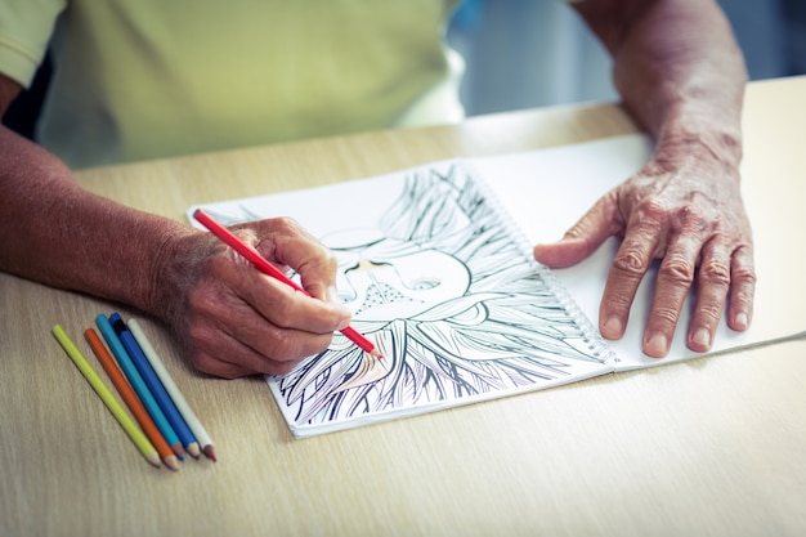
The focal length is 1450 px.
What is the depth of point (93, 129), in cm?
141.8
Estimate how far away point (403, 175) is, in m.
1.237
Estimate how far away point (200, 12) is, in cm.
131.4
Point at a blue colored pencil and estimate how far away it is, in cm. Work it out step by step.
Pixel: (138, 384)
Edge pixels: (97, 316), (183, 459)
Size in the image = sqrt((183 - 97)^2 + (459 - 316)^2) = 167 px
Physical size ≈ 11.4 cm
Depth = focal length * physical size / size in the image = 1450 * 11.4 / 167 = 99.0 cm
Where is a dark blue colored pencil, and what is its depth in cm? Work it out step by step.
Pixel: (155, 385)
Edge pixels: (112, 313), (198, 456)
Size in the image = sqrt((198 - 112)^2 + (456 - 313)^2) = 167 px
Physical size ≈ 11.4 cm
Depth = focal length * physical size / size in the image = 1450 * 11.4 / 167 = 99.0 cm
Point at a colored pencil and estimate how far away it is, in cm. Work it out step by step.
Pixel: (272, 271)
Edge pixels: (193, 211), (383, 357)
Size in the image = sqrt((383 - 193)^2 + (357 - 211)^2) = 240 px
Physical size ≈ 16.2 cm
Depth = focal length * physical size / size in the image = 1450 * 16.2 / 240 = 97.9 cm
